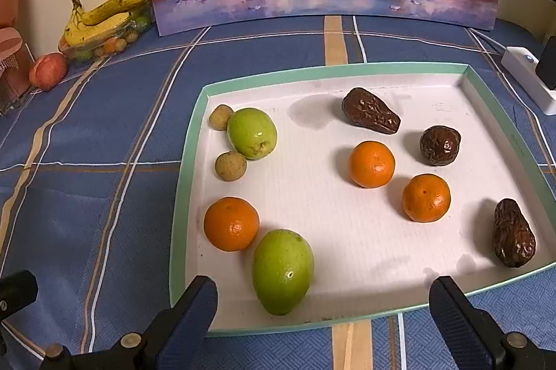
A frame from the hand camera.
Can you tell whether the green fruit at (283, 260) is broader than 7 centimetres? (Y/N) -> N.
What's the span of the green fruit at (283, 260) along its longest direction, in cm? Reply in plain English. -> The longest visible dimension of the green fruit at (283, 260) is 5.1 centimetres.
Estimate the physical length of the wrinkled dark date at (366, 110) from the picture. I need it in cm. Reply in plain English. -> The estimated length of the wrinkled dark date at (366, 110) is 5.4 centimetres.
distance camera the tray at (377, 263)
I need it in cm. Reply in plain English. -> The distance between the lens and the tray at (377, 263) is 19.4 centimetres.
